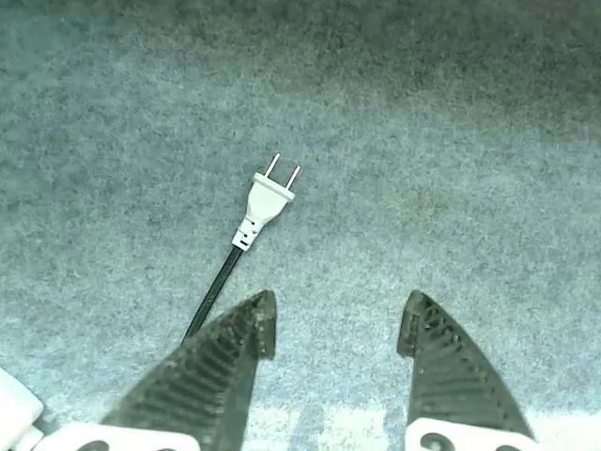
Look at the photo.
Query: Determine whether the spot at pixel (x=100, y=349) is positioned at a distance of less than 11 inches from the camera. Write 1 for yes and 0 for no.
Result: 1
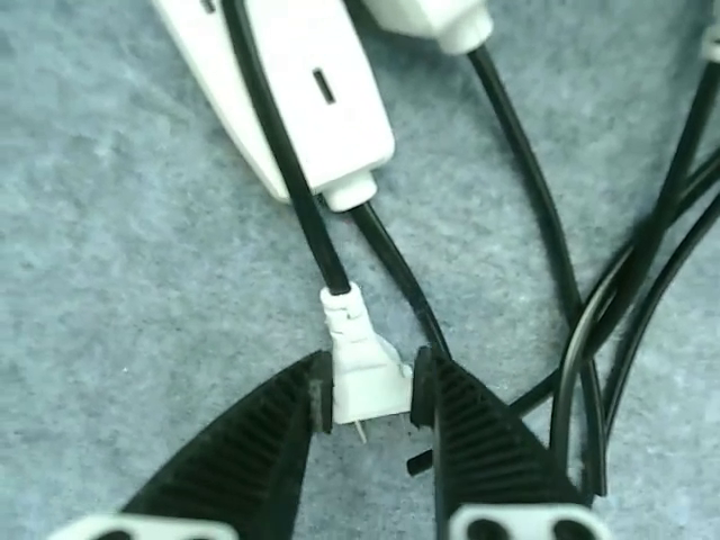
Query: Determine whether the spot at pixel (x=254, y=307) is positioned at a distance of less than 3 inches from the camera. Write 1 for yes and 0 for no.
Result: 0
